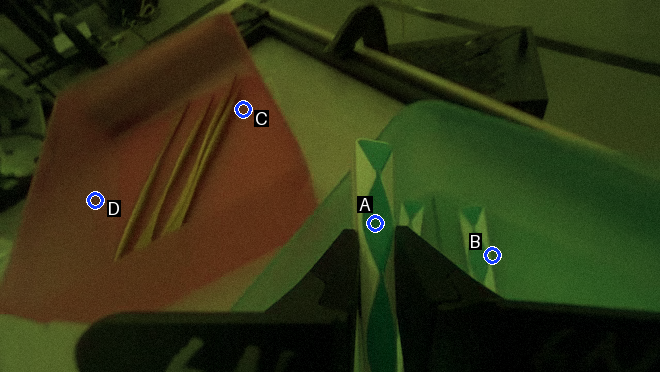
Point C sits 34.3 cm from the camera.
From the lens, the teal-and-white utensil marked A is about 9.4 cm away.
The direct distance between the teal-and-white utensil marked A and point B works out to 12.8 cm.
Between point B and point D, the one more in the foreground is point B.
